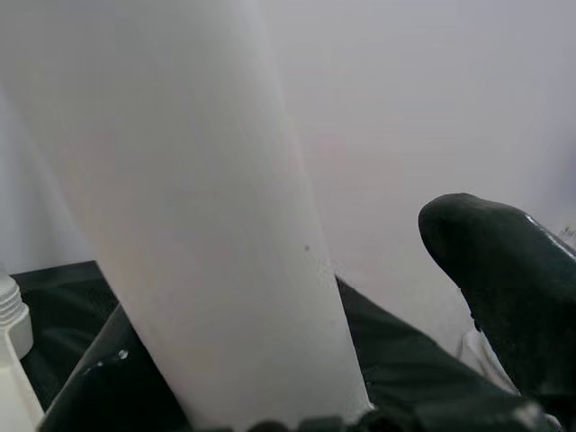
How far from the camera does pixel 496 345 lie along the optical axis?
7.3 cm

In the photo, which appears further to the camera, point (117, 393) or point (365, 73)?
point (365, 73)

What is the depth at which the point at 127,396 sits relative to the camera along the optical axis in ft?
0.20

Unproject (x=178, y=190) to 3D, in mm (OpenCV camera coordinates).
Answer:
(-18, -4, 60)

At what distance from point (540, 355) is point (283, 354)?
44 millimetres

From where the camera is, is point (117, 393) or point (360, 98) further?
point (360, 98)

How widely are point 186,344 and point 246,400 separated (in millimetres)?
14

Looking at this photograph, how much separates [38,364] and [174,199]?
27.6 centimetres

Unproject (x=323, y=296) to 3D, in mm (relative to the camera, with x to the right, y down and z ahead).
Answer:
(6, 15, 65)

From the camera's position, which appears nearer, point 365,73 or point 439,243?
point 439,243

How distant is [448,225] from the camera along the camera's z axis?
85 mm

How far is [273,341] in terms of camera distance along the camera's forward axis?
0.206ft

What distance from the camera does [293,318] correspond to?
0.206ft

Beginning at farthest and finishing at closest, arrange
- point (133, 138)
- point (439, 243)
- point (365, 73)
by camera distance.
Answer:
point (365, 73), point (439, 243), point (133, 138)

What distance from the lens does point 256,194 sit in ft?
0.20

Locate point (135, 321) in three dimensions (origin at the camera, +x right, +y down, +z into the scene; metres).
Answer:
(-0.028, 0.020, 0.065)

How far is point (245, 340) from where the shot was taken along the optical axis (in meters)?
0.06

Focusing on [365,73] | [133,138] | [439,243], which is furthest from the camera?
[365,73]

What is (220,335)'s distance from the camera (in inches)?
2.47

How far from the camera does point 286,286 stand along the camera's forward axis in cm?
6.3

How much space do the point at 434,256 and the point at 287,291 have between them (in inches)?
1.83

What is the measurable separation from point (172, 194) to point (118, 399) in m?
0.04
